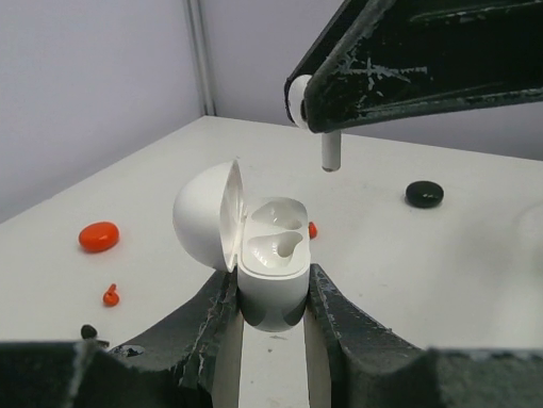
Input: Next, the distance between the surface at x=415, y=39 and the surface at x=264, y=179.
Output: Roughly 0.548 m.
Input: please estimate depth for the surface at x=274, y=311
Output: It's roughly 0.115 m from the lens.
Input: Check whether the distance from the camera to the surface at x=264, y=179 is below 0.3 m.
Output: nope
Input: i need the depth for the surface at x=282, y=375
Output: That's 0.346 m.
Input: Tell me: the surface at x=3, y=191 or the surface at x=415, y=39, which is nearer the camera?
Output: That would be the surface at x=415, y=39.
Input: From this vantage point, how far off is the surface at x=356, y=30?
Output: The camera is 0.109 m from the surface at x=356, y=30.
